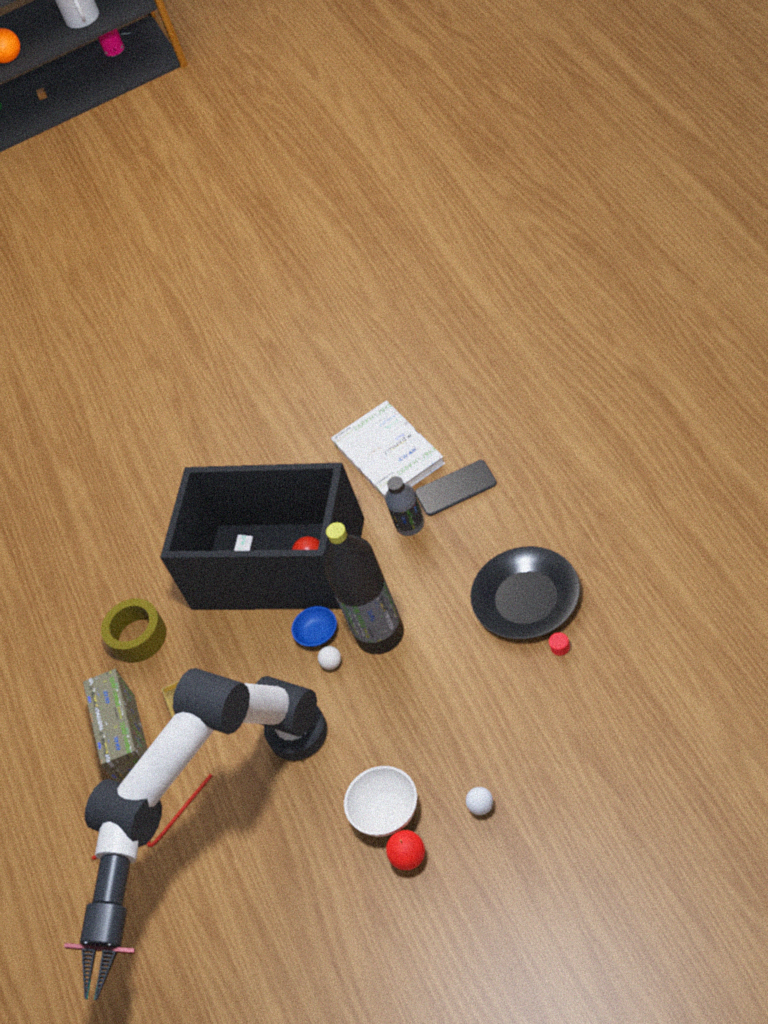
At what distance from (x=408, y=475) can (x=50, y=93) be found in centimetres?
169.8

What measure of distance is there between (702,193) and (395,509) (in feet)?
3.29

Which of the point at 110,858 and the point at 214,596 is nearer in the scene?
the point at 110,858

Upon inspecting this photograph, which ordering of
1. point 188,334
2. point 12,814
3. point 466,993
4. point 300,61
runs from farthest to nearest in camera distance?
point 300,61 > point 188,334 > point 12,814 > point 466,993

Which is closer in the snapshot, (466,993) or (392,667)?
(466,993)

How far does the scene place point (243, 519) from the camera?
278.8 cm

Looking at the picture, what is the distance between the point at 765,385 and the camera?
2724 millimetres

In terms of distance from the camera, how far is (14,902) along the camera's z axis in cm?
244.0

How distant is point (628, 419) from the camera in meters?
2.75

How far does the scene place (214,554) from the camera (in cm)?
256.1

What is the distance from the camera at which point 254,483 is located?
8.817ft

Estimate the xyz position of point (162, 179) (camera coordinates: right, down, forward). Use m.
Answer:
(-0.522, -0.784, 3.493)

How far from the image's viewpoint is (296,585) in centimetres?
259.6

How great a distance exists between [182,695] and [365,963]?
0.49 meters

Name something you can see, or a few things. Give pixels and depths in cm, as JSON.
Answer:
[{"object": "bottle", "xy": [403, 507], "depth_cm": 263.7}]

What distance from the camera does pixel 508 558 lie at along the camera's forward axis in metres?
2.60

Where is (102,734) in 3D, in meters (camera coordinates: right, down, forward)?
(-0.472, 0.373, 2.483)

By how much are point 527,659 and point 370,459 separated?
0.54 meters
